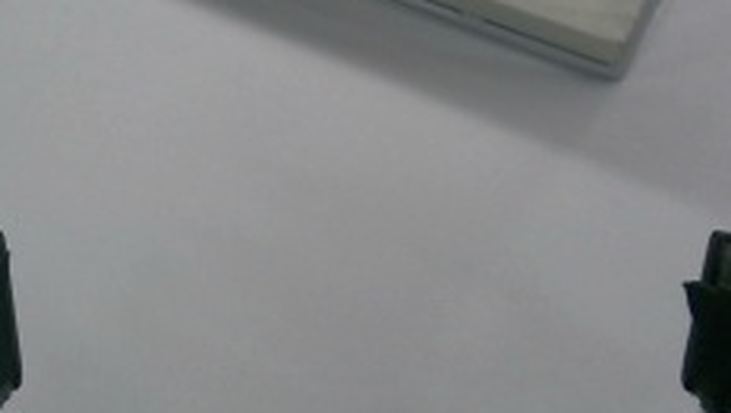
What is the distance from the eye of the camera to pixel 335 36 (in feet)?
0.897

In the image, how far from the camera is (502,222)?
0.718ft

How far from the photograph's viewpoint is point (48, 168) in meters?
0.222

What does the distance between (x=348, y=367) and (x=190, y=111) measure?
11.4 cm

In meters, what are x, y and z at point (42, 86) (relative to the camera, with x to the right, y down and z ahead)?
(-0.122, -0.046, 0.248)

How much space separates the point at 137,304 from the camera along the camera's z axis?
19.2 cm

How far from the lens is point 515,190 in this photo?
0.227 meters

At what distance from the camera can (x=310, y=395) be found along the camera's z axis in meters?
0.178

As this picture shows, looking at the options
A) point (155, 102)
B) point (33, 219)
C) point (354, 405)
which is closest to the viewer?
point (354, 405)

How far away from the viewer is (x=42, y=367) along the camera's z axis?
17.7cm

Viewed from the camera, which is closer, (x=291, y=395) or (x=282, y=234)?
(x=291, y=395)

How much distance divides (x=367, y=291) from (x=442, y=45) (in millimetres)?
118

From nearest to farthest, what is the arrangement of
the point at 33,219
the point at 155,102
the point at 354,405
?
the point at 354,405 → the point at 33,219 → the point at 155,102

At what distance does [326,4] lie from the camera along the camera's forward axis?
0.287 m

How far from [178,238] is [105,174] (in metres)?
0.039

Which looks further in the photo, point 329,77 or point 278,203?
point 329,77

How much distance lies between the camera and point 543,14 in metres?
0.263

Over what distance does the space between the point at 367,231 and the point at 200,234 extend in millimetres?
52

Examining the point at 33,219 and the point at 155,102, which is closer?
the point at 33,219

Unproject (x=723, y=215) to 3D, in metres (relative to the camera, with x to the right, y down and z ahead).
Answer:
(0.110, 0.003, 0.226)

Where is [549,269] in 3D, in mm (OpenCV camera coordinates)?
(53, 19, 208)

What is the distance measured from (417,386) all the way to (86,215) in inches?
4.53

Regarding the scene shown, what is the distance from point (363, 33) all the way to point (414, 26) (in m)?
0.021
